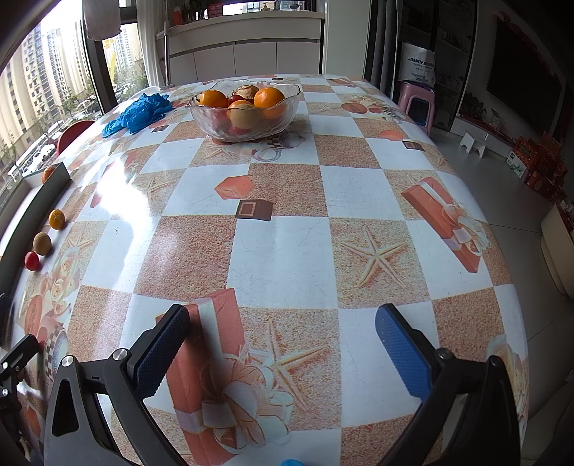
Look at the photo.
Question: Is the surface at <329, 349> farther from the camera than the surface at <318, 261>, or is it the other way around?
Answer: the surface at <318, 261>

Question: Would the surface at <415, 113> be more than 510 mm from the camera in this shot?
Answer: yes

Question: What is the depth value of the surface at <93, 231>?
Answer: 148 mm

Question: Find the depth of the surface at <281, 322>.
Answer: 110 mm

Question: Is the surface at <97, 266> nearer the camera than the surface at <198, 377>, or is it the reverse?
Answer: the surface at <198, 377>

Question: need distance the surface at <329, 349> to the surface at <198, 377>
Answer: 68 mm

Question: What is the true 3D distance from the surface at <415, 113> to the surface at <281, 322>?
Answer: 1731 mm

